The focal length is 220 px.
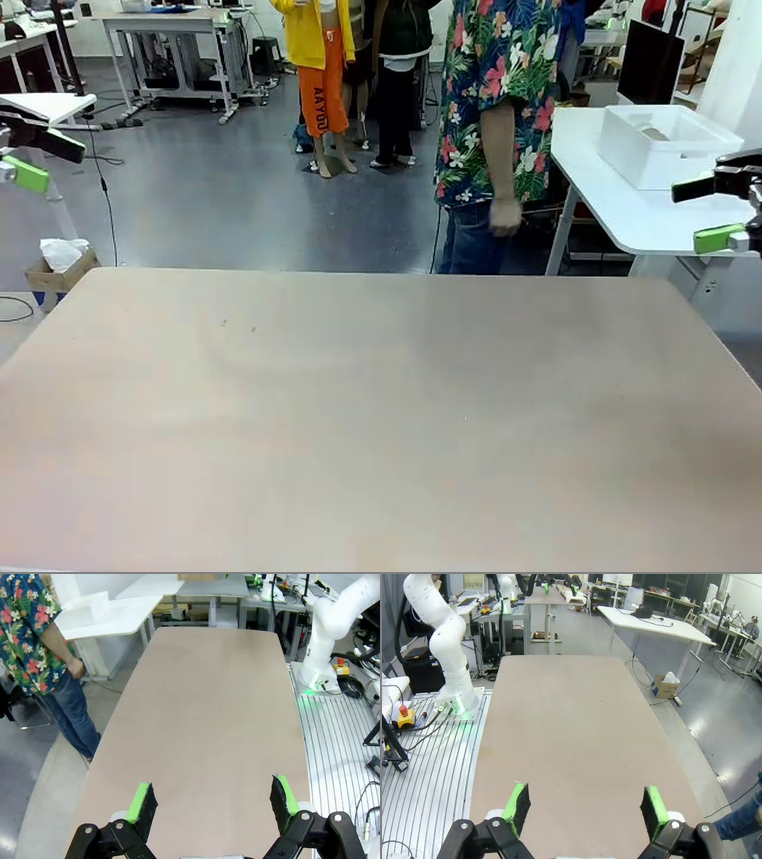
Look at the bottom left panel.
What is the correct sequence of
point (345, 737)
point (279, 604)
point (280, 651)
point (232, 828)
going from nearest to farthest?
point (232, 828), point (345, 737), point (280, 651), point (279, 604)

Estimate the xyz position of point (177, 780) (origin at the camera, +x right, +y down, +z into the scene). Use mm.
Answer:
(-35, 150, 527)

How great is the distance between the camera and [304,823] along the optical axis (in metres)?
0.079

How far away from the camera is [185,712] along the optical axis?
66.5cm

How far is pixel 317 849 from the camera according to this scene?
0.264 feet

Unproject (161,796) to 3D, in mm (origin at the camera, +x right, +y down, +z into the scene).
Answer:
(-75, 185, 502)

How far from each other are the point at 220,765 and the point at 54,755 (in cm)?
170.3

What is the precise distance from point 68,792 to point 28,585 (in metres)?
1.430

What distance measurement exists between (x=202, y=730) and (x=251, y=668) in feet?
1.125

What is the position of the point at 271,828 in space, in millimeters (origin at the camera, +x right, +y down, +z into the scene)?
(184, 250, 429)

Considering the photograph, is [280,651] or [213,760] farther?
[280,651]

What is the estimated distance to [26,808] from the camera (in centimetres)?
131.0

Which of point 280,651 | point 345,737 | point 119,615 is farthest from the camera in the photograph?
point 119,615

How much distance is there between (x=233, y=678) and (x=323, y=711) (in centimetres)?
44.4

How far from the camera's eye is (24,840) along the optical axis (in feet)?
3.698

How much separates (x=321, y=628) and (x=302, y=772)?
59.1cm

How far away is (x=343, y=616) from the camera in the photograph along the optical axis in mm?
582

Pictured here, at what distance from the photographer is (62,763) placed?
1.585 metres

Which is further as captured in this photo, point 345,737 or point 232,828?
point 345,737

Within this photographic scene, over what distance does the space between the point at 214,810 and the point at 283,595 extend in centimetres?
221.7

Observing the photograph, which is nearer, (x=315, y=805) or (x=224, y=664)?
(x=315, y=805)

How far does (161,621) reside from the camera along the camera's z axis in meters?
2.859

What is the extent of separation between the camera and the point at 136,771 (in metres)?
0.548
